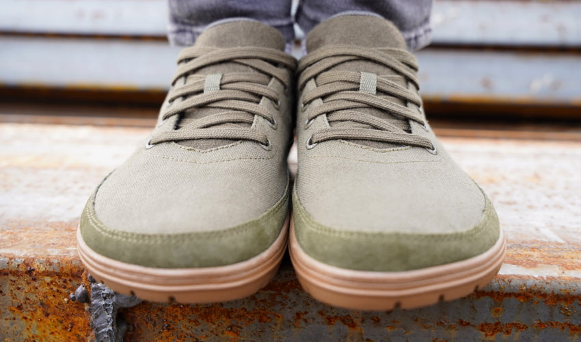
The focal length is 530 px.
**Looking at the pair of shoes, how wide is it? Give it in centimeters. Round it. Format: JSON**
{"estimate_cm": 19}

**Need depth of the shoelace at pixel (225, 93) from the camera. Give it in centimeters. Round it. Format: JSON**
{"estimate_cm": 32}

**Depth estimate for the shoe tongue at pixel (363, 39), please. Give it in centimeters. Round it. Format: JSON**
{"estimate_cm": 34}

